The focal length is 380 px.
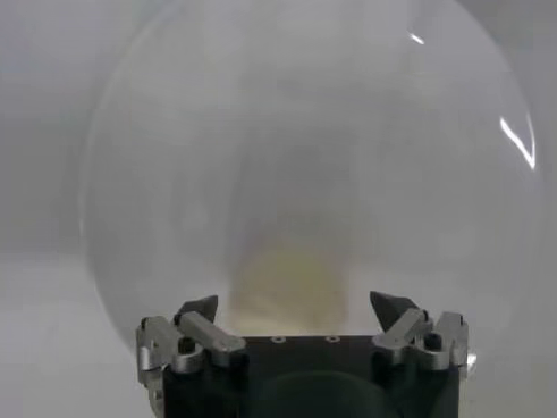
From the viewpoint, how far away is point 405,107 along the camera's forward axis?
26.5 centimetres

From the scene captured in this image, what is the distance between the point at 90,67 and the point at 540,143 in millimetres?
335

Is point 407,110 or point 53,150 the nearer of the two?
point 53,150

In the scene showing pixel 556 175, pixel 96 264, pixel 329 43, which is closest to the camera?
pixel 96 264

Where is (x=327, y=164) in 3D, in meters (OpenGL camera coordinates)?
(0.034, 0.031, -0.259)

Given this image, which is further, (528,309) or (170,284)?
(528,309)

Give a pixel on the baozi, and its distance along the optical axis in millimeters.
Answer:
(288, 273), 257 millimeters

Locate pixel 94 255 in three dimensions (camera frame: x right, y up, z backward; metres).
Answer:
(-0.107, -0.027, -0.215)

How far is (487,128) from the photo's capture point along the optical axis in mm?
270

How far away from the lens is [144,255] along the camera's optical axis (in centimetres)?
22.7

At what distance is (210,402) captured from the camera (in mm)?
127

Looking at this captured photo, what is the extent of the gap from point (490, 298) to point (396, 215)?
0.104m

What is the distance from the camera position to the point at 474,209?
28.1 centimetres

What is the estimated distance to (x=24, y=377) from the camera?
0.751 feet

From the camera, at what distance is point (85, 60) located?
228mm

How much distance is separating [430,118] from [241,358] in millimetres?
213

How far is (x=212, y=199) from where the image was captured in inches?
9.50

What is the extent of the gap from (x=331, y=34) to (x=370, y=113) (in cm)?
5.8
